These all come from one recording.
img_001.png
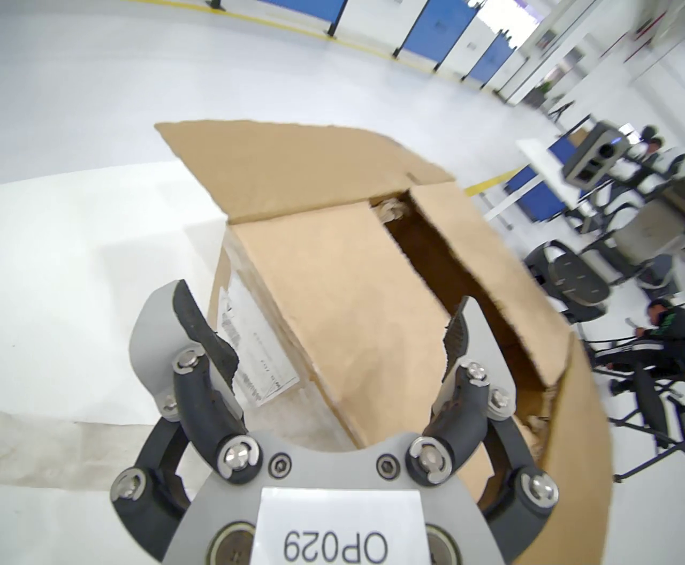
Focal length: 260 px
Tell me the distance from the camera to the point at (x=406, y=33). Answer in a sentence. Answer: The z-distance from the camera to the point at (x=406, y=33) is 10.7 feet.
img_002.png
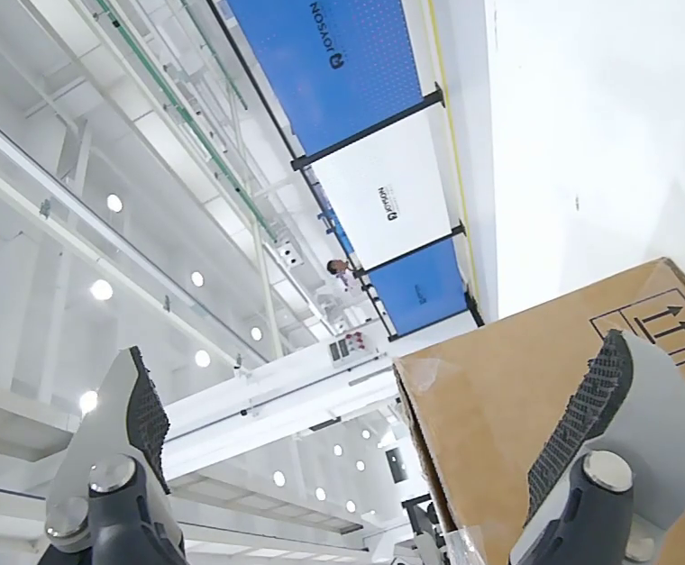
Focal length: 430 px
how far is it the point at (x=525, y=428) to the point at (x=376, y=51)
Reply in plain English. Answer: Straight-line distance, the point at (x=525, y=428) to the point at (x=376, y=51): 10.2 feet.
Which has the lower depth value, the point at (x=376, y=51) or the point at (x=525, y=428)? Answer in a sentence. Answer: In this photo, of the point at (x=376, y=51) and the point at (x=525, y=428), the one closer to the camera is the point at (x=525, y=428).
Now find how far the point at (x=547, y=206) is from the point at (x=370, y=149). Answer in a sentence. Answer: A straight line from the point at (x=370, y=149) to the point at (x=547, y=206) would be 10.2 feet long.
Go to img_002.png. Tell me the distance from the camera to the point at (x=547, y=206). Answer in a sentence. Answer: The depth of the point at (x=547, y=206) is 1.1 feet.
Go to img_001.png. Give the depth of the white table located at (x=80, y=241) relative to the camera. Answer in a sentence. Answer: The white table located at (x=80, y=241) appears at a camera distance of 0.8 feet.
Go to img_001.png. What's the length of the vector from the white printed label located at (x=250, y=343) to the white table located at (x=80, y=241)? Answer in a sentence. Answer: From the white printed label located at (x=250, y=343) to the white table located at (x=80, y=241) it is 0.7 feet.
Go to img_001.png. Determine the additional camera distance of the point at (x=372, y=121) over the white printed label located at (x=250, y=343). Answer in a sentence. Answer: Depth-wise, the point at (x=372, y=121) exceeds the white printed label located at (x=250, y=343) by 6.7 feet.
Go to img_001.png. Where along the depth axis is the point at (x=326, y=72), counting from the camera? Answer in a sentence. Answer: Along the camera's viewing axis, the point at (x=326, y=72) is 7.5 feet out.
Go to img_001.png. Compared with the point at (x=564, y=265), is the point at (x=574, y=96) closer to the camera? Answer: no
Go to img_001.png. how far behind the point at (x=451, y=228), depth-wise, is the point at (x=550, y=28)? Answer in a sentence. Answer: The camera's distance to the point at (x=550, y=28) is greater than its distance to the point at (x=451, y=228) by 14.5 feet.
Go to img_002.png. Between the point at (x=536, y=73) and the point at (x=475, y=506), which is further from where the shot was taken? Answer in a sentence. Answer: Of the point at (x=475, y=506) and the point at (x=536, y=73), the one farther from the camera is the point at (x=536, y=73).
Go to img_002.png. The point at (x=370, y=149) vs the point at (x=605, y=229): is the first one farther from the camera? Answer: yes
